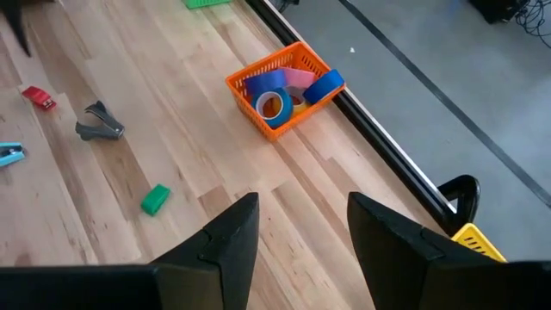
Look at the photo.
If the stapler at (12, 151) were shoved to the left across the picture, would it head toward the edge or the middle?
the edge
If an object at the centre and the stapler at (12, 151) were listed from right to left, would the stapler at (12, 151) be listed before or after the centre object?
after
